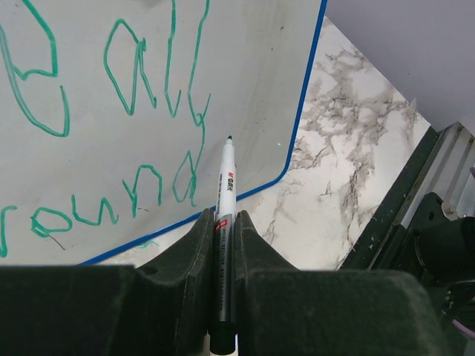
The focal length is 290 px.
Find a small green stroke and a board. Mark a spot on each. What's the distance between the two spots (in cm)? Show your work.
Small green stroke: pixel (141, 44), depth ≈ 15.5 cm
Board: pixel (126, 94), depth ≈ 16.4 cm
Offset in the image plane ≈ 2.7 cm
Depth offset = 16.4 - 15.5 = 0.9 cm
Straight-line distance = sqrt(offset in the image plane^2 + depth offset^2) = sqrt(2.7^2 + 0.9^2) = 2.8 cm
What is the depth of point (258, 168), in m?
0.279
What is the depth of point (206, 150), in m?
0.221
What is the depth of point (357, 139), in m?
0.397
